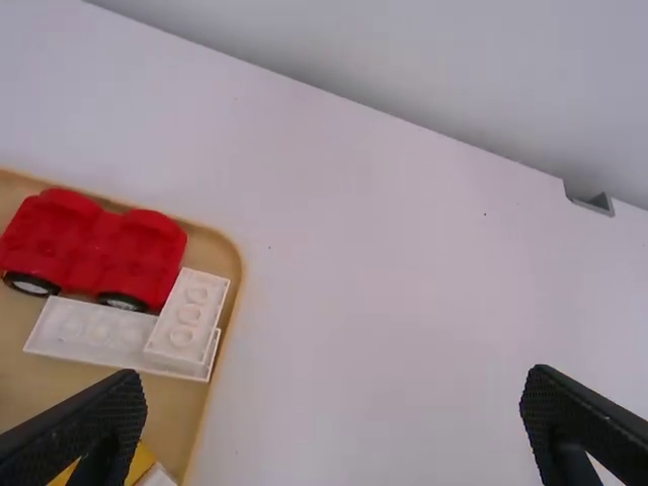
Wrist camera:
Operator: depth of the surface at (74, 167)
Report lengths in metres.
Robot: About 0.276 metres from the camera.
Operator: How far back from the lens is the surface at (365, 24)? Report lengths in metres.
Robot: 0.356 metres.
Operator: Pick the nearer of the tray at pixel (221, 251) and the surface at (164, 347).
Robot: The surface at (164, 347) is closest.
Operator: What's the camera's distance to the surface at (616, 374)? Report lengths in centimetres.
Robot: 34.2 centimetres from the camera.
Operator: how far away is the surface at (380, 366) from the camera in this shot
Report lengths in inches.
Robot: Depth: 11.0 inches.
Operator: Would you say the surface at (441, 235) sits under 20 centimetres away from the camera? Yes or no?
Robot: no
